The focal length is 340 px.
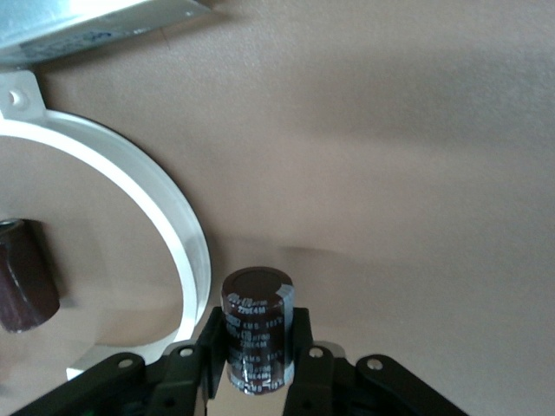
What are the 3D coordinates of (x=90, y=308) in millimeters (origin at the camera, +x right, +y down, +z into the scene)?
(-124, 64, 218)

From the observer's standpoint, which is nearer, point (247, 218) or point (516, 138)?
point (516, 138)

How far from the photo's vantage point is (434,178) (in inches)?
5.95

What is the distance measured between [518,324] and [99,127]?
0.235 m

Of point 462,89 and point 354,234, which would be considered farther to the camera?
point 354,234

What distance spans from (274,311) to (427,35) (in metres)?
0.122

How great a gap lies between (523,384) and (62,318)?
0.949 ft

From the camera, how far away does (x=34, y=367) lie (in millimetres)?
253

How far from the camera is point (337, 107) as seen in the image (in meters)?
0.145

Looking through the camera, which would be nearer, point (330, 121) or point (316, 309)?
point (330, 121)

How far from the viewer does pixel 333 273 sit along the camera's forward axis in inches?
7.03

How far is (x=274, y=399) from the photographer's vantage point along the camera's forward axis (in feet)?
0.743

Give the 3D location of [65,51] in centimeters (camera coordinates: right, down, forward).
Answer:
(-9.3, -7.0, 14.4)

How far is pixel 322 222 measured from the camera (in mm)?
168

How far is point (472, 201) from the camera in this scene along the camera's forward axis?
0.500 ft

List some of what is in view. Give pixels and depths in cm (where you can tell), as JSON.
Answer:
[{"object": "white ring", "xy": [178, 225]}, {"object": "dark brown capacitor", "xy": [257, 329], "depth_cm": 12.8}]

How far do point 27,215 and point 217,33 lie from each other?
0.154 meters

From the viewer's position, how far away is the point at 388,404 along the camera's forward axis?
0.097 m
